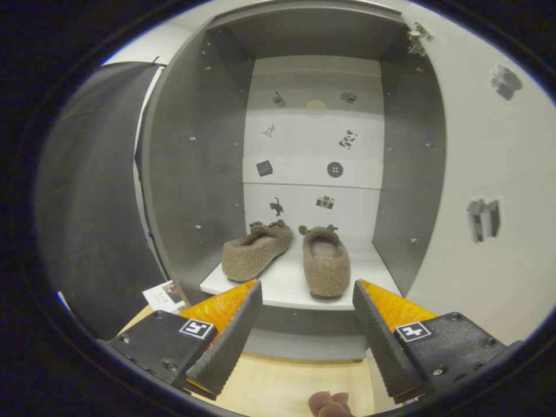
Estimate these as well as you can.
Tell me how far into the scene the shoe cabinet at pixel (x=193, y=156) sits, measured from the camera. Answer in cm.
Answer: 27.6cm.
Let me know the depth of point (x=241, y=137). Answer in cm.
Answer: 42.5cm.
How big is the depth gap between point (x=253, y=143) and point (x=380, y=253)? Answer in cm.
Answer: 9.3cm.
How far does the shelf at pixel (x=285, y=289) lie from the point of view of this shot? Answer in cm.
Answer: 27.1cm.
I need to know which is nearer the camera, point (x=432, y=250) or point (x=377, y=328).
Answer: Point (x=377, y=328).
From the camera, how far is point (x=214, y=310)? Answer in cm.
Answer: 9.6cm.
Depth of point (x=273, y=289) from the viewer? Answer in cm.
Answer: 27.2cm.
